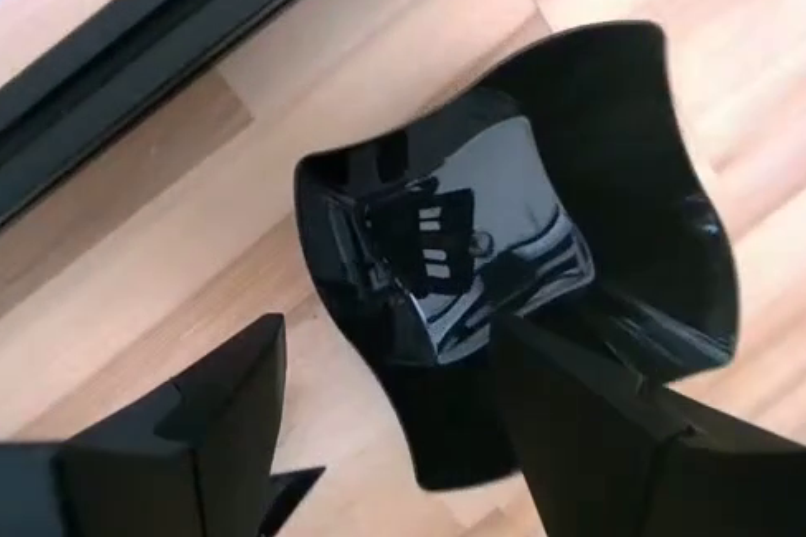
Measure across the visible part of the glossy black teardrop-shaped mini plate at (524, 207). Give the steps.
Real size ≈ 8.3 cm
Edge pixels: (353, 343), (695, 173)
Apparent size = √((695 − 353)² + (343 − 173)²) = 382 px
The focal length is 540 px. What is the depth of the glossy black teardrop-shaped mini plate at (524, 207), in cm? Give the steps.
Distance = focal length × real size ÷ apparent size = 540 × 8.3 ÷ 382 = 11.7 cm
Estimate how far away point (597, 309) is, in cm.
11.9
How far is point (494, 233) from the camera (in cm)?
11.1
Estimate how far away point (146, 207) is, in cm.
13.2
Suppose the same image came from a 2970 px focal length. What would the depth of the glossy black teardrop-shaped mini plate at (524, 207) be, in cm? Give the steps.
Distance = focal length × real size ÷ apparent size = 2970 × 8.3 ÷ 382 = 64.5 cm
